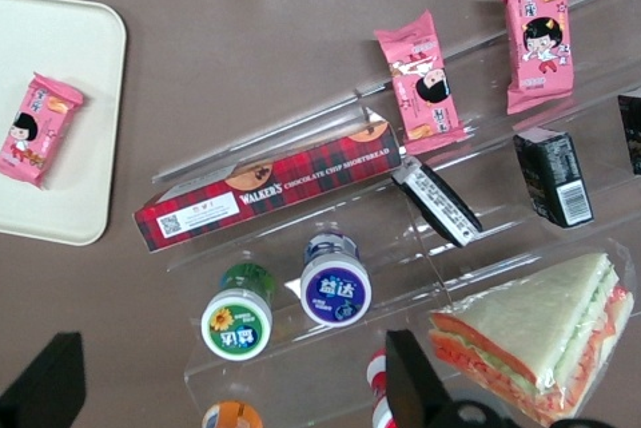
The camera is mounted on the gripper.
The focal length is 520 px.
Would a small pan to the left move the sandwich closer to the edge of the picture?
yes
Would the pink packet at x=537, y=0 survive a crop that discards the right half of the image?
no
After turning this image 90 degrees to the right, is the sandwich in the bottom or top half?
bottom
